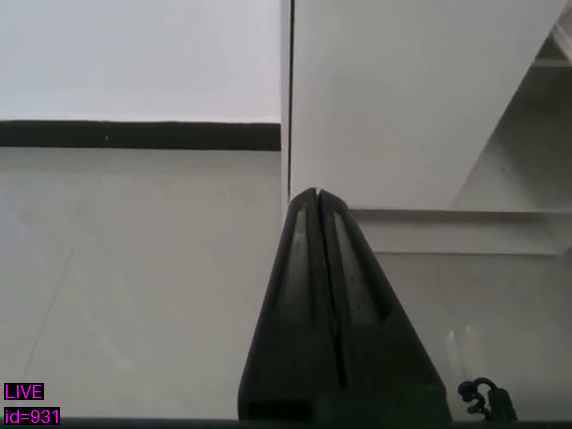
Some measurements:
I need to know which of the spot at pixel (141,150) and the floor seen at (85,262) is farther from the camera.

The spot at pixel (141,150).

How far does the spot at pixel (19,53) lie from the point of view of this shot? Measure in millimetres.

Approx. 736 mm.

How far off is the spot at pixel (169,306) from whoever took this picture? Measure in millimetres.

Approx. 689 mm.

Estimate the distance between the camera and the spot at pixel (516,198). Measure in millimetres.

Approx. 660 mm.

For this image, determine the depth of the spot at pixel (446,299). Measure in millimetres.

Approx. 714 mm.

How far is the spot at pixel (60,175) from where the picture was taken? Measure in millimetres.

Approx. 852 mm.

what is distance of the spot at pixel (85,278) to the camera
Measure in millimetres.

Approx. 717 mm.

